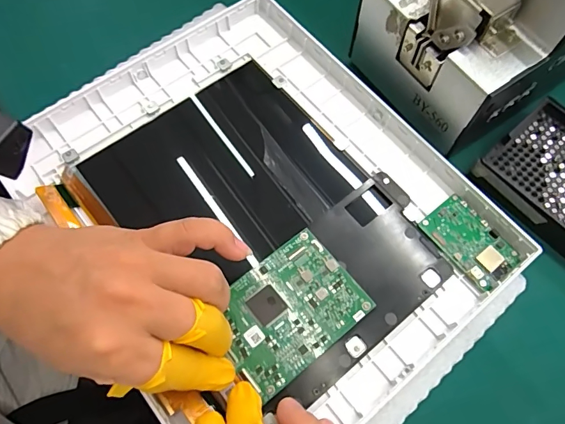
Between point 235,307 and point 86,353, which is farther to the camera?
point 235,307

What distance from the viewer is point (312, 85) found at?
34.2cm

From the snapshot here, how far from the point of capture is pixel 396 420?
24.2 centimetres

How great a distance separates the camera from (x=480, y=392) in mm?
256

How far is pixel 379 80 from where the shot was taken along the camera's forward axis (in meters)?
0.35

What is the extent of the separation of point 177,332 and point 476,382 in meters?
0.20

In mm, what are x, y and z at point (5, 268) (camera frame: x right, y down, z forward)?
(-135, 28, 202)

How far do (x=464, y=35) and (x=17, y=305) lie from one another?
294 mm

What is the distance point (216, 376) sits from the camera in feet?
0.72

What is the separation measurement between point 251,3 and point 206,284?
27.1cm

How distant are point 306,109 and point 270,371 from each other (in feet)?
0.66

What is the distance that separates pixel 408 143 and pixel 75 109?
0.26m

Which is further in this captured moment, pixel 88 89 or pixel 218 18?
pixel 218 18

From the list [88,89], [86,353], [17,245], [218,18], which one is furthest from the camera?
[218,18]

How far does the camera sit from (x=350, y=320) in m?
0.25

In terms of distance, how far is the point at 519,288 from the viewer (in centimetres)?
27.8

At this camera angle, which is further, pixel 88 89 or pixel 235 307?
pixel 88 89

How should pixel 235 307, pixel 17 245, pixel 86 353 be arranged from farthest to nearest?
pixel 235 307
pixel 17 245
pixel 86 353

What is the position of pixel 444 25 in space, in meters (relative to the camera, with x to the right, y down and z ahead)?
(0.106, -0.121, 0.272)

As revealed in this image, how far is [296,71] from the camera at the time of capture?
348 millimetres

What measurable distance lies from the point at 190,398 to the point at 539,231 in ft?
0.87

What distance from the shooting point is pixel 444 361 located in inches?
10.06

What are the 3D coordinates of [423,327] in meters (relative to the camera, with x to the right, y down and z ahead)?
(0.092, 0.076, 0.261)
